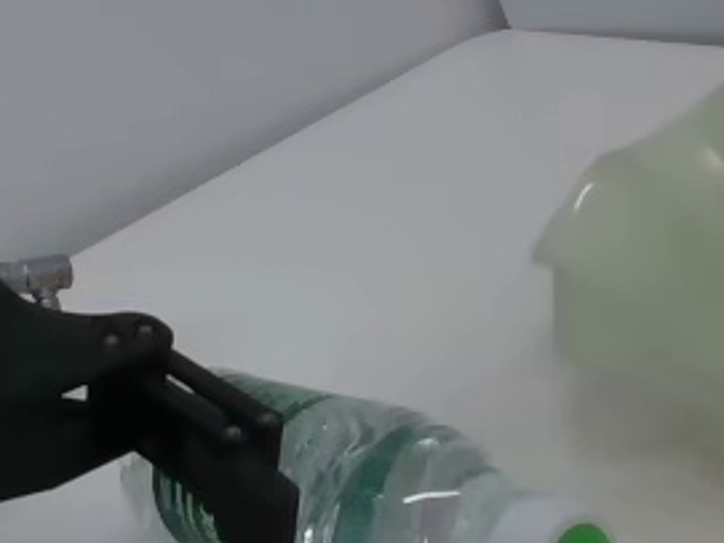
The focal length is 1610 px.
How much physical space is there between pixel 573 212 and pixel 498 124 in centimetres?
29.0

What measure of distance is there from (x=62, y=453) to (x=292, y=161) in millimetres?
560

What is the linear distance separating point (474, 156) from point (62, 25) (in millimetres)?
240

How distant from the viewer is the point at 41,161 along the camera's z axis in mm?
879

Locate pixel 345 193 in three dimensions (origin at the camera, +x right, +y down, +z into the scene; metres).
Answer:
(-0.008, -0.038, 0.803)

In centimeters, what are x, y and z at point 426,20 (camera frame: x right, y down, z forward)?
(3.7, -14.6, 94.9)

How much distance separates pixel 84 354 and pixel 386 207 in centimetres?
44.1

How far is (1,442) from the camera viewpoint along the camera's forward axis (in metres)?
0.321

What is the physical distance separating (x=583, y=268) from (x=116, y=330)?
0.674ft

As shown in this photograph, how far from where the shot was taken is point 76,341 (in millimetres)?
339

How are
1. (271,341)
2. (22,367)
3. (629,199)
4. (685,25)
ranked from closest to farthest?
(22,367)
(629,199)
(271,341)
(685,25)

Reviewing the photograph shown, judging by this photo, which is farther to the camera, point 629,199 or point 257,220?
point 257,220

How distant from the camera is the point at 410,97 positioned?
0.908 meters

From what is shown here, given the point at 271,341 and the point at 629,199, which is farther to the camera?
the point at 271,341

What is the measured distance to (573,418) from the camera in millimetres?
530

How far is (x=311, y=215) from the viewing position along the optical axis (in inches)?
31.40

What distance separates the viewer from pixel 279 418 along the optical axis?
0.329 metres

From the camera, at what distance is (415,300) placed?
2.163 ft

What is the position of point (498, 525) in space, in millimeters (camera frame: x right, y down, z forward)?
(34, 63, 405)

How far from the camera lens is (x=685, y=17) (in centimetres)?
81.2

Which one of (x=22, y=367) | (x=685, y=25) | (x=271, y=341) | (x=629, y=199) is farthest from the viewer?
(x=685, y=25)

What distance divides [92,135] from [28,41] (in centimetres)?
6.3

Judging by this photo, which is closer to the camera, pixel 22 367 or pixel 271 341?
pixel 22 367
